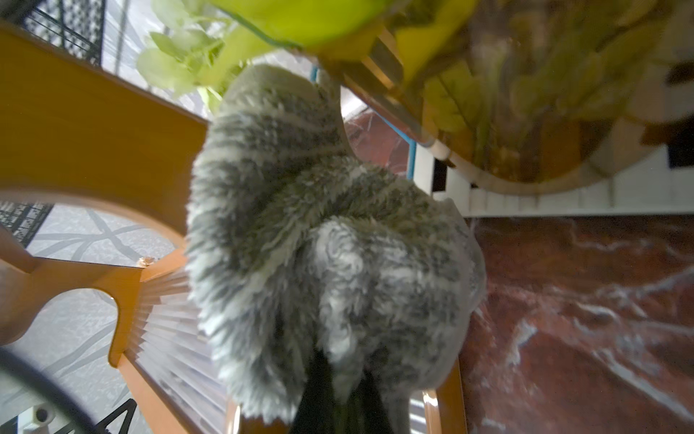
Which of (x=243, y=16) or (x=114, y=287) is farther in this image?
(x=114, y=287)

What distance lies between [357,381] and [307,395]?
0.046ft

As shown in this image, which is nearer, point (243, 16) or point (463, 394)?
point (243, 16)

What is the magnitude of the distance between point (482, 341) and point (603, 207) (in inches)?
4.41

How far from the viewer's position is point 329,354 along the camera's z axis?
68mm

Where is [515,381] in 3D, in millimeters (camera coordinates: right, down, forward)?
(120, 103, 165)

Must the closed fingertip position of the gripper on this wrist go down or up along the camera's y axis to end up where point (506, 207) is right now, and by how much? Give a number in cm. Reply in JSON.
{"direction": "up", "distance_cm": 5.8}

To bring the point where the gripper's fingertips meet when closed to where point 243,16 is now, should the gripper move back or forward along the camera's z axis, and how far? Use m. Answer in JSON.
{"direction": "back", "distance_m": 0.019}

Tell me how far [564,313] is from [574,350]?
0.020 meters

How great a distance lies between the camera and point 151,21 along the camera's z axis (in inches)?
11.27

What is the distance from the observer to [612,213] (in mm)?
143

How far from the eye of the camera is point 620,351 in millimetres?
136

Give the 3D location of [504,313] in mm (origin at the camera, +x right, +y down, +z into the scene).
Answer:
(120, 65, 178)

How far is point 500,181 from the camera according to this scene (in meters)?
0.178

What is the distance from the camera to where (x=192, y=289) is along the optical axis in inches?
2.50

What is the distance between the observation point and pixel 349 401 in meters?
0.065

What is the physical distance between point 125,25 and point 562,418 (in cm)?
52.8

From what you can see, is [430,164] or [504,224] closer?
[504,224]

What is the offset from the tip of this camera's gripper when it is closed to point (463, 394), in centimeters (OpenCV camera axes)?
(9.4, 7.4, 9.0)

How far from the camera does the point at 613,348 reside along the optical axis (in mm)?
139

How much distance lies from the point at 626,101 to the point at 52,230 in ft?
3.410

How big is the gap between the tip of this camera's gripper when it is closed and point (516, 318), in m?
0.148

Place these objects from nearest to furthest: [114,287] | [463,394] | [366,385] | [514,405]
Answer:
[366,385]
[514,405]
[463,394]
[114,287]

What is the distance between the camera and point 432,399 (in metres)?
0.164

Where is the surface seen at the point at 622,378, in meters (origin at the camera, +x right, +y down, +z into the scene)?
(0.156, 0.082, 0.134)

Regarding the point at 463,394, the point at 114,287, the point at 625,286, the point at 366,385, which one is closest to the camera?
the point at 366,385

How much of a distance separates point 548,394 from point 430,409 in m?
0.073
